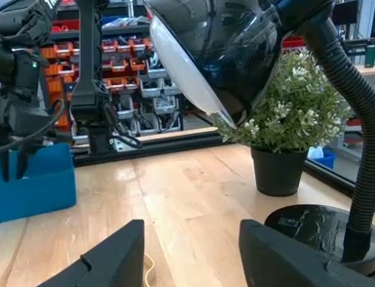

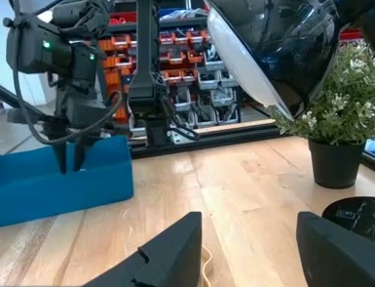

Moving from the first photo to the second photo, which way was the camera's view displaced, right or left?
left
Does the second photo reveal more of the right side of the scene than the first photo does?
no
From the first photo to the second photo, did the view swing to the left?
yes
